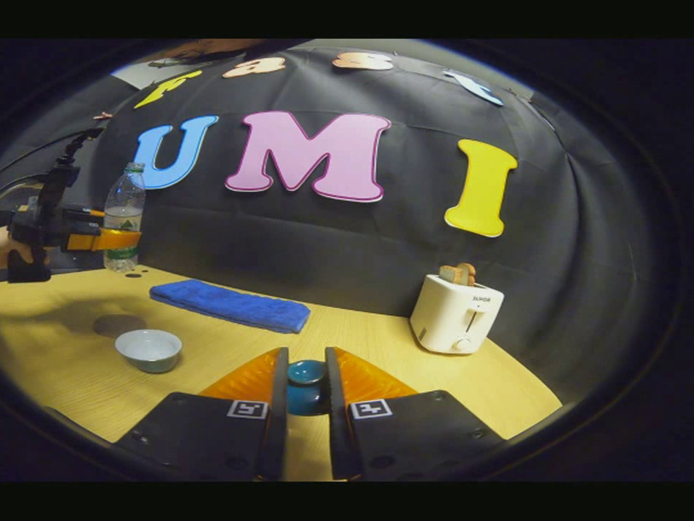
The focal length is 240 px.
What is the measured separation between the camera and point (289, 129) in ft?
1.590

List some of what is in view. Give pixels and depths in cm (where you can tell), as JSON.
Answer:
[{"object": "teal teacup lid", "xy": [305, 376], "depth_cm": 10.8}, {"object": "table", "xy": [58, 376]}]

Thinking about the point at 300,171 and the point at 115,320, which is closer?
the point at 115,320

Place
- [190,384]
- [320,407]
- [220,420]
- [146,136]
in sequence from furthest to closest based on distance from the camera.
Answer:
[146,136], [190,384], [320,407], [220,420]

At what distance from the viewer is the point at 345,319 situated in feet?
1.601

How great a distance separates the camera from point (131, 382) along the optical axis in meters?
0.128

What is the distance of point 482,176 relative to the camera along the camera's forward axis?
46.2 cm

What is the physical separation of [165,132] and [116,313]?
64.6 cm

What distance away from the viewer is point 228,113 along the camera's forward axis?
484 millimetres

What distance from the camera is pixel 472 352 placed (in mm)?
346

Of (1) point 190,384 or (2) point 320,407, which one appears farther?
(1) point 190,384

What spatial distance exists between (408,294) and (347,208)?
0.264 m

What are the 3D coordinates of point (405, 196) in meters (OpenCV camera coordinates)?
(0.135, -0.159, 0.485)

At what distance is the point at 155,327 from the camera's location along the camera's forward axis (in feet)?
0.876

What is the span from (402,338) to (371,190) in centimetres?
35.4

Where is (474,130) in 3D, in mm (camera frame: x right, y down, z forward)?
(381, -405, 474)

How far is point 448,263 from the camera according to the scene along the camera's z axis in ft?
1.638

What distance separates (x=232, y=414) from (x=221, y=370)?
228mm
